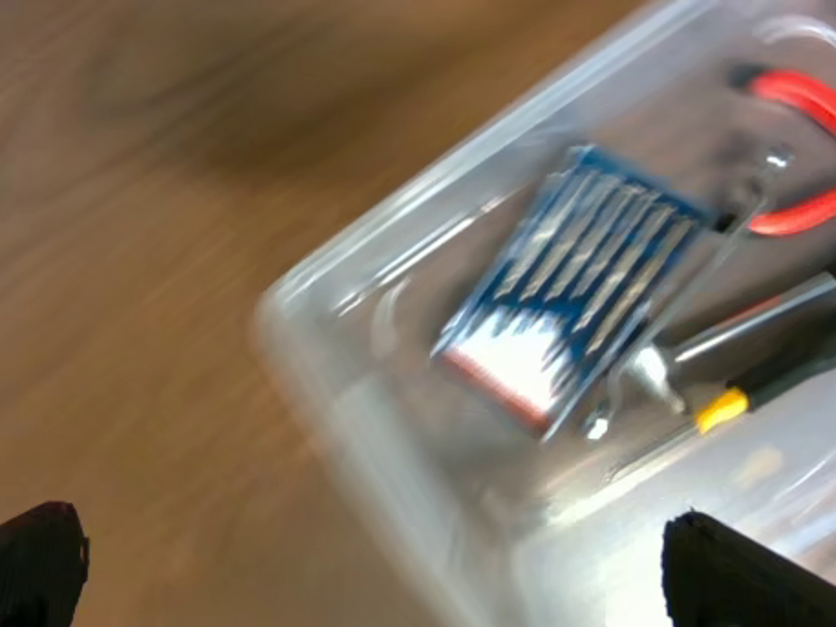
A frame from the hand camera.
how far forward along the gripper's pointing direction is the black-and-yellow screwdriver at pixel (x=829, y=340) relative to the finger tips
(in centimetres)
18.2
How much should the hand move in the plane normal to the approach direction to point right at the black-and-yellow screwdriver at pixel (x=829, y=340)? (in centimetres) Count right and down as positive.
+21.9, +5.8
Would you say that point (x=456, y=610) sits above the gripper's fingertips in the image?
no
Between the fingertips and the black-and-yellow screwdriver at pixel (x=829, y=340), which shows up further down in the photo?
the fingertips
